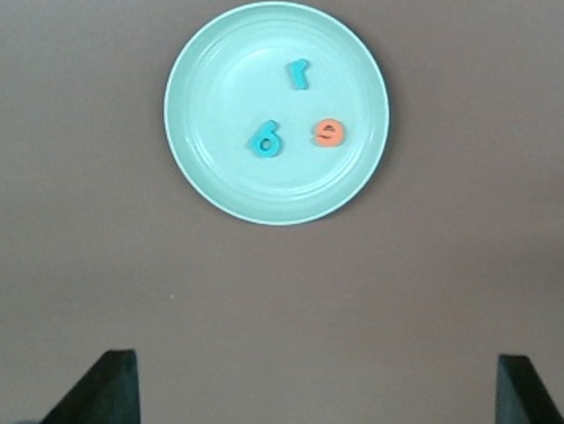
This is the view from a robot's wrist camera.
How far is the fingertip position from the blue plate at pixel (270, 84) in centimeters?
about 41.3 cm
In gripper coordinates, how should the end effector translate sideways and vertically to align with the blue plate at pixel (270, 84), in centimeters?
left by 7.0 cm, up by 7.0 cm
